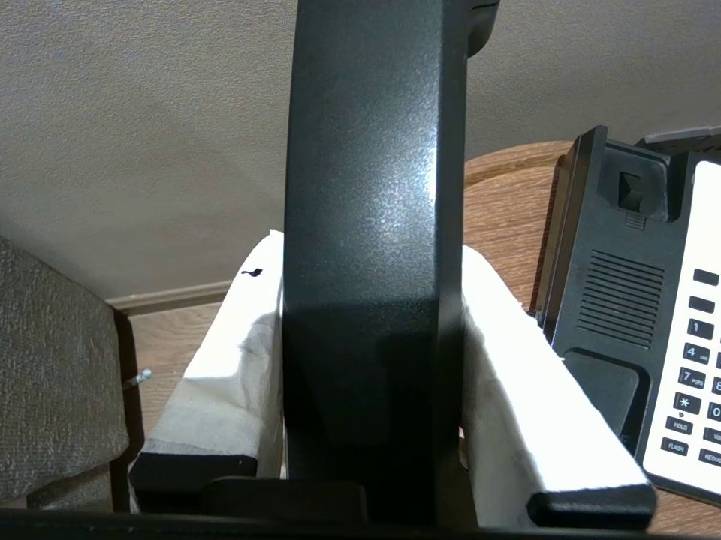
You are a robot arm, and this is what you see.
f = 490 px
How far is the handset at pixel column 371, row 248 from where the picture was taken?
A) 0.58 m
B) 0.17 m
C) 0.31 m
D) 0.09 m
D)
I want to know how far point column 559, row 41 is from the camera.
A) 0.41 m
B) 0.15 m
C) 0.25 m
A)
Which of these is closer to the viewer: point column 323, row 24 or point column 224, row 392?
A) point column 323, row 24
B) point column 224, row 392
B)
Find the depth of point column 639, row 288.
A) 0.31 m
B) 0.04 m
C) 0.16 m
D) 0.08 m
A)
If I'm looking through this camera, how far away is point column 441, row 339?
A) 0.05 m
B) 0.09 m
B)
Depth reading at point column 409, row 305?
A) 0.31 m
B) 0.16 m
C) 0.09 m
C)
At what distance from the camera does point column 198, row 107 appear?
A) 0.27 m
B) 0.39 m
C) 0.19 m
B)
